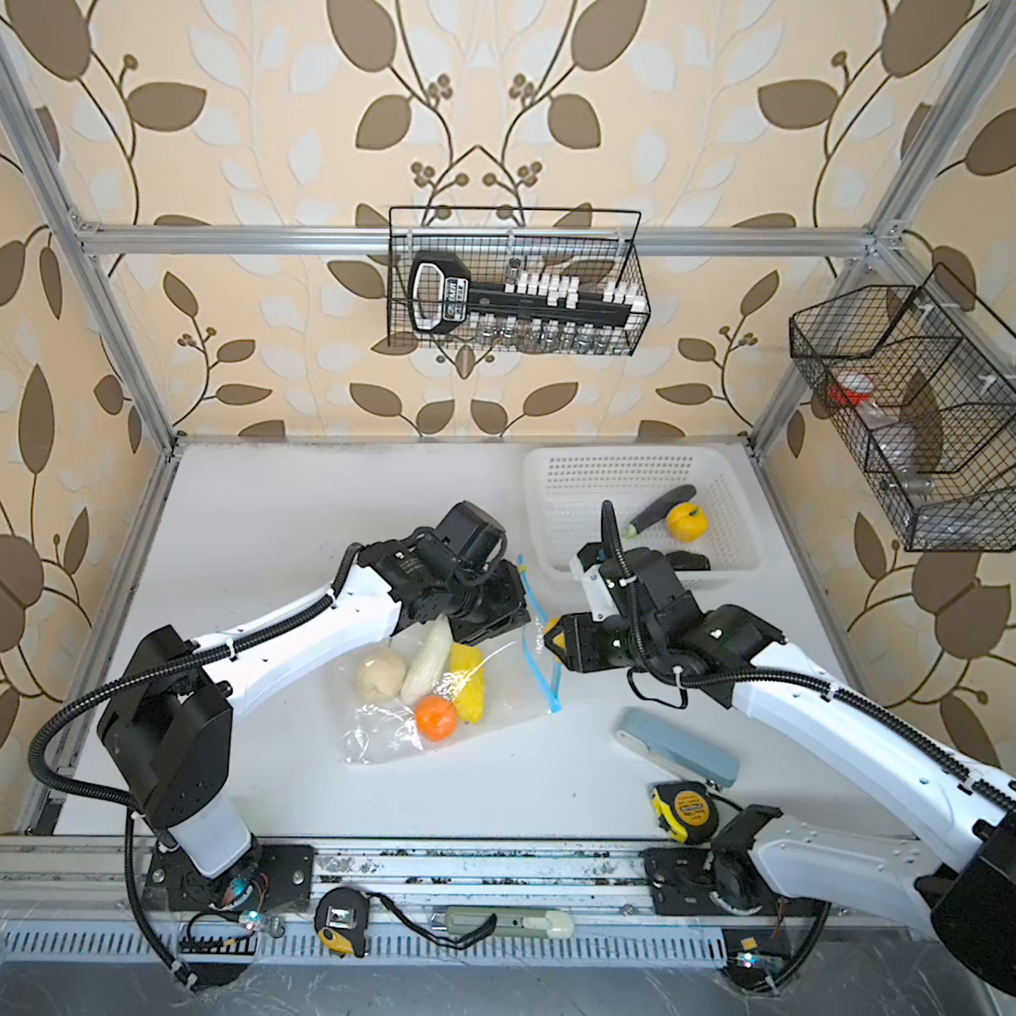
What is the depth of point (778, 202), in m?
0.910
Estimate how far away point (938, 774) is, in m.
0.439
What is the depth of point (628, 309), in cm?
84.3
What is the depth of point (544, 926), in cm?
71.4
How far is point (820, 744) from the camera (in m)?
0.494
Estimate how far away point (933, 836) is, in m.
0.435
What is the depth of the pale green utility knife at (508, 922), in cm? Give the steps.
Actual span: about 15.4 cm
Edge pixels: (442, 922), (575, 922)
Apparent span = 575 - 442 = 133 px
Focal length: about 620 px
Depth = focal length * actual span / apparent span = 620 * 15.4 / 133 = 71.8 cm
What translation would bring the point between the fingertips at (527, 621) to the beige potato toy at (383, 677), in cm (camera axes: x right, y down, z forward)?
-18.9, 9.2, 7.3
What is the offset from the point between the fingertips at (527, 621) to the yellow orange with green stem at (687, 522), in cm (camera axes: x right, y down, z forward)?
30.3, -12.0, 23.0
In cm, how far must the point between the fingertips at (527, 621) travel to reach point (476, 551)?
20.0
